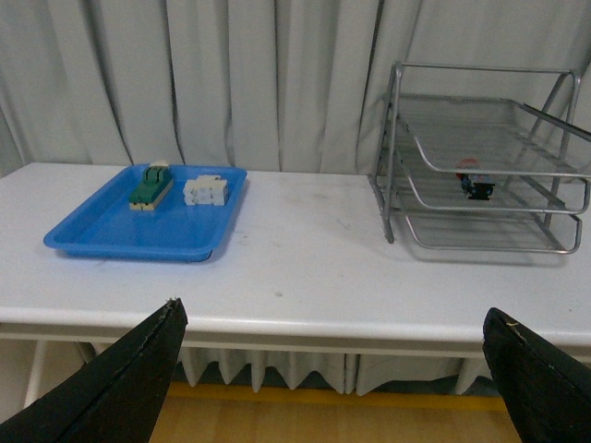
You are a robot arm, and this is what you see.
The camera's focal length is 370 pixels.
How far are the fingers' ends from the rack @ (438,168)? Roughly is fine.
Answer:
My estimate: 421 mm.
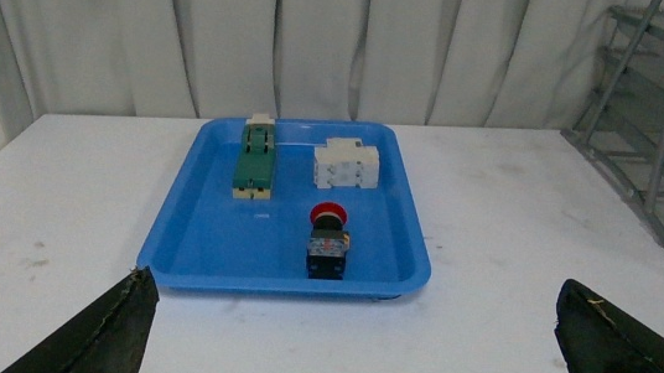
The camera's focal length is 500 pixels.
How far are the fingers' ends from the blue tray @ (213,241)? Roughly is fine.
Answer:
My estimate: 429 mm.
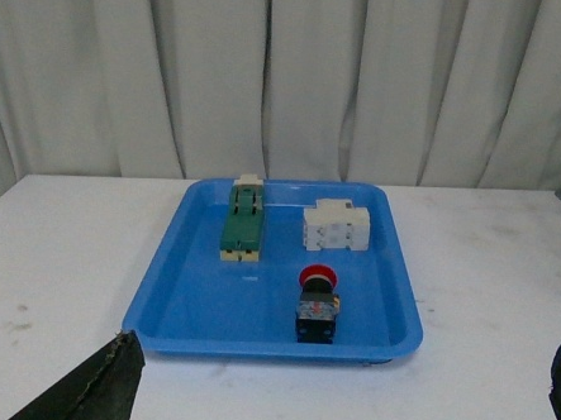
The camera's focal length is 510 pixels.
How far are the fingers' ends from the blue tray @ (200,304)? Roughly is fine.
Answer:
My estimate: 430 mm.
